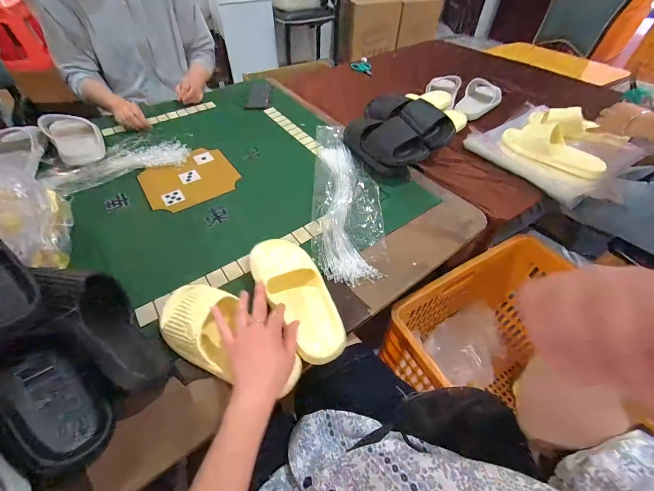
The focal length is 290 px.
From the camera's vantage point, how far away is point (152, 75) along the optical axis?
107.6 cm

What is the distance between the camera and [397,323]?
0.593 m

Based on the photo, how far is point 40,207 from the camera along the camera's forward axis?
46.7 cm

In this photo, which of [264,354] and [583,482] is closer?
[583,482]

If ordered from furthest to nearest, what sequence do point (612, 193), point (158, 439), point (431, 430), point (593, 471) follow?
1. point (612, 193)
2. point (431, 430)
3. point (158, 439)
4. point (593, 471)

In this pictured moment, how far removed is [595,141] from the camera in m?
0.833

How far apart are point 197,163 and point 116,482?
66.7 cm

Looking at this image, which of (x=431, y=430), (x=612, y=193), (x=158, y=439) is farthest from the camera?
(x=612, y=193)

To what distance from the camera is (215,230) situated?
0.698 m

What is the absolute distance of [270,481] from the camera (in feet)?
1.250

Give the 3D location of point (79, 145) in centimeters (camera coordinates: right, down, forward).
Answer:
(-77.1, -31.0, 91.0)

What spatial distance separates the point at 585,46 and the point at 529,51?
280mm

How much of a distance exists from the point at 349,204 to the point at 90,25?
1071 mm

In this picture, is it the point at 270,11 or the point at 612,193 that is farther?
the point at 270,11

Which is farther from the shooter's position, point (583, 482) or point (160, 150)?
point (160, 150)

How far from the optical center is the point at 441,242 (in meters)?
0.607

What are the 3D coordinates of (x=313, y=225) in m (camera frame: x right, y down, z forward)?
(-0.029, -0.041, 0.615)

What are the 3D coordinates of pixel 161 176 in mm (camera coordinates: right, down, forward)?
(-417, -174, 738)

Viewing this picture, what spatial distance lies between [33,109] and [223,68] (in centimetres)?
161.4

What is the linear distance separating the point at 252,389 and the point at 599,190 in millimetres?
887

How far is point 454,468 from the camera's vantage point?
26.9 centimetres

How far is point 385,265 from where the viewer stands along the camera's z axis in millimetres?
550

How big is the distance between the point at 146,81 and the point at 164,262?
2.700ft
